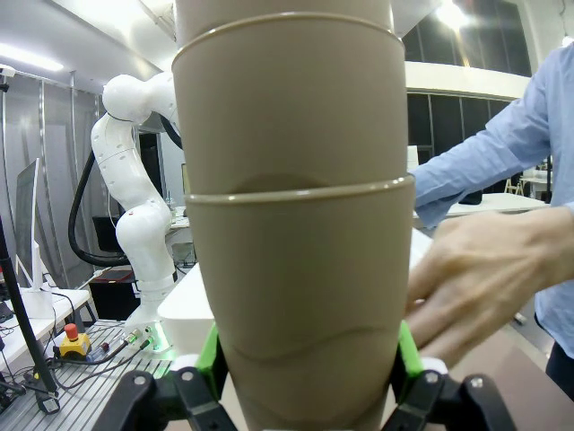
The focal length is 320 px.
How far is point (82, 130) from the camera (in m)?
3.539
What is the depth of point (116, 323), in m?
0.944
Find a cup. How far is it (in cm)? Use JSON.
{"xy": [306, 267], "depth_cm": 7.8}
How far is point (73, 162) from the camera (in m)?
3.455
